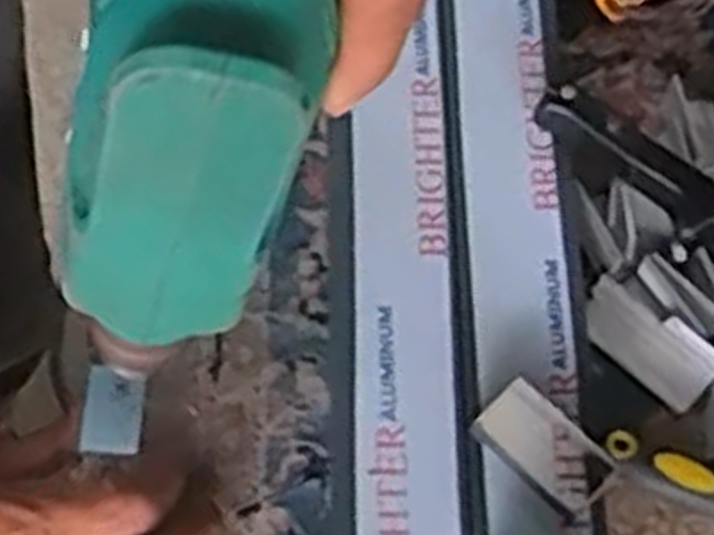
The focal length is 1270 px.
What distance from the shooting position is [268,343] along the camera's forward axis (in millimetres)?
518

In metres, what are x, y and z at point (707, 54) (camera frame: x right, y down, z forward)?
(0.162, -0.099, 0.594)

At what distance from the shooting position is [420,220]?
1.704 ft

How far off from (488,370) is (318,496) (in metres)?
0.082

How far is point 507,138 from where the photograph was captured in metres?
0.538

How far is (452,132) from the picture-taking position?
1.763 ft

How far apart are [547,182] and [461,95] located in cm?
5.4

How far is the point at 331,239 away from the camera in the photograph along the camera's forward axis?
0.529 metres

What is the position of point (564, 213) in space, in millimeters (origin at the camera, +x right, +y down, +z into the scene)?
(86, -22, 527)

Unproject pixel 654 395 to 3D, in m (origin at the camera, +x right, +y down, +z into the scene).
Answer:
(0.122, 0.052, 0.524)

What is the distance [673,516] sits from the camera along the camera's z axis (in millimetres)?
501

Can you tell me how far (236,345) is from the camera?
0.515 meters

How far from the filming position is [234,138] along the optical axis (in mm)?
281

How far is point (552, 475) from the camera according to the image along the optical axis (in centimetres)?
47.5

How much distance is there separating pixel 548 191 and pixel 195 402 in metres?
0.169
